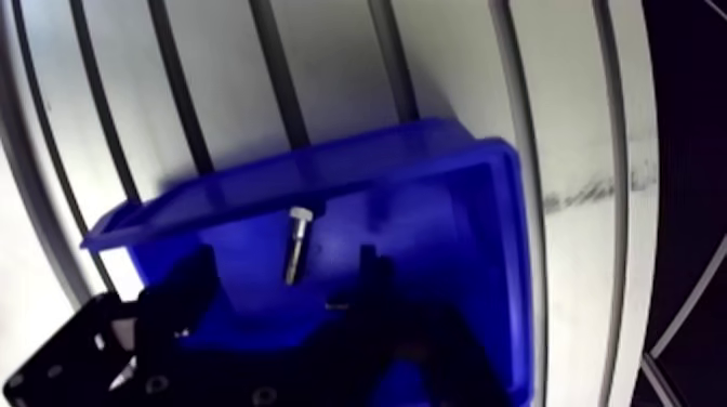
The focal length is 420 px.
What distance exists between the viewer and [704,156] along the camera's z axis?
100.6 cm

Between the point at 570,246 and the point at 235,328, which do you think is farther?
the point at 235,328

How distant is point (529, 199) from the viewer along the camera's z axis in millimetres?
188

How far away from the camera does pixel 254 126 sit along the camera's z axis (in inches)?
7.18

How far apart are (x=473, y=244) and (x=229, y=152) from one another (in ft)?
0.398

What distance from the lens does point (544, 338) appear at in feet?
0.723

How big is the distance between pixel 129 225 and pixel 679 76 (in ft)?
4.535

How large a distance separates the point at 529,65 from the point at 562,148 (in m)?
0.042

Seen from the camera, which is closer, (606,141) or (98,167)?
(606,141)

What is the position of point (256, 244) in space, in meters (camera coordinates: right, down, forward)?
(-0.051, 0.015, 0.202)

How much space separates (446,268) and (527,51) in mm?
109

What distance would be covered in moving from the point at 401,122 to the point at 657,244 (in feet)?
4.543

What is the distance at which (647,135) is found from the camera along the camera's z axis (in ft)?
0.546

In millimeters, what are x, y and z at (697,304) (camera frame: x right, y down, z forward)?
(1318, 351, 1190)

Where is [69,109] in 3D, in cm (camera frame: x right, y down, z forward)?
(-16.1, -5.8, 18.4)

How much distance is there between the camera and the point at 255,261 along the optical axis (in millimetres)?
207

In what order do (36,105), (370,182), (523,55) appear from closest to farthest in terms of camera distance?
(370,182)
(523,55)
(36,105)

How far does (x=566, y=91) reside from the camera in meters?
0.164

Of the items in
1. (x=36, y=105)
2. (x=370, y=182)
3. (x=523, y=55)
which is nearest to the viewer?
(x=370, y=182)

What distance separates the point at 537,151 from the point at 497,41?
53 millimetres

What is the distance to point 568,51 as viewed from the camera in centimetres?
15.7

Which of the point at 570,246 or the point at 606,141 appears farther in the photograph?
the point at 570,246

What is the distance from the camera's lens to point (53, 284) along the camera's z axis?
0.216 meters
